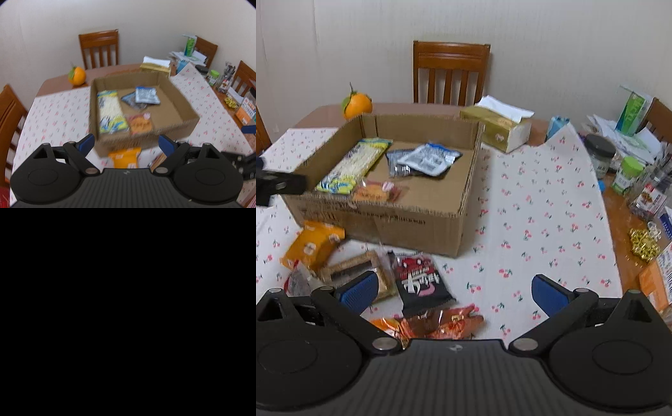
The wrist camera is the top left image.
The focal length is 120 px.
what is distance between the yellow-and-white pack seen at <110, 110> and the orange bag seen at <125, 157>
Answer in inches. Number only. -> 5.6
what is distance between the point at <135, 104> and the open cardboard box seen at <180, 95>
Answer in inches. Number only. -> 5.3
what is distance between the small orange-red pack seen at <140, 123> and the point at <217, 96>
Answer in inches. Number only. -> 16.8
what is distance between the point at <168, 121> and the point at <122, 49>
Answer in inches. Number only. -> 43.3
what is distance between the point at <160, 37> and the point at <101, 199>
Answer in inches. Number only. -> 57.4
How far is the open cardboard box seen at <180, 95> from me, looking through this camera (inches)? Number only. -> 12.6
